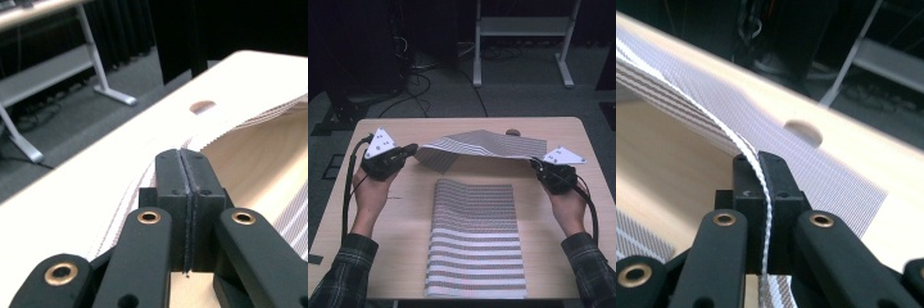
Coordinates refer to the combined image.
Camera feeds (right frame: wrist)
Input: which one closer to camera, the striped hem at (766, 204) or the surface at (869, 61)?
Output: the striped hem at (766, 204)
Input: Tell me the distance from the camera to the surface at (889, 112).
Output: 209.4 cm
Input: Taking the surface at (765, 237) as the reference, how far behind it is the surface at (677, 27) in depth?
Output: 155.3 cm
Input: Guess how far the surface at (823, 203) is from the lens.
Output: 27.7 cm
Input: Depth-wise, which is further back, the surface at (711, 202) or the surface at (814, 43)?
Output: the surface at (814, 43)
